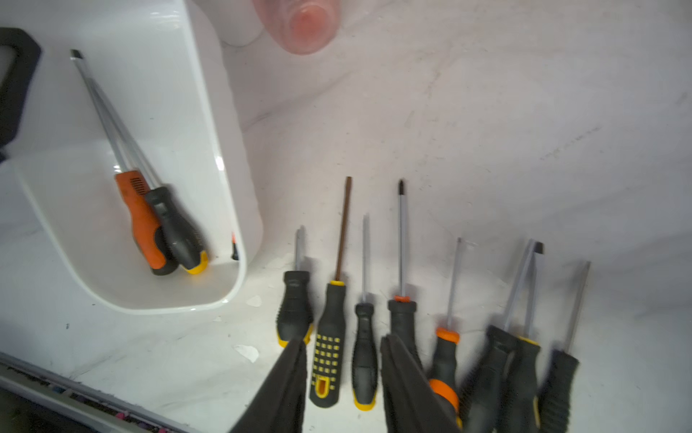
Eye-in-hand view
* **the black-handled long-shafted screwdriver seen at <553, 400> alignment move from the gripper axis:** right by 15.4 centimetres; down by 10.6 centimetres
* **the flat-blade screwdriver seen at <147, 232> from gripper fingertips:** 23.8 centimetres
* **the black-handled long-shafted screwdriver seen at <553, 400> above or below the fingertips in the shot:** below
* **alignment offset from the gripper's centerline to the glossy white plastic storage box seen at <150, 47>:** left by 17.0 centimetres; up by 11.5 centimetres
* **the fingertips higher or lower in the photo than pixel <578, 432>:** higher
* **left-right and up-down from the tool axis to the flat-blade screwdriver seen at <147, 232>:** left by 19.1 centimetres; down by 3.2 centimetres
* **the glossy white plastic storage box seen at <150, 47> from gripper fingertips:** 27.7 centimetres
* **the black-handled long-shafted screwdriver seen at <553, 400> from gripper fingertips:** 19.2 centimetres
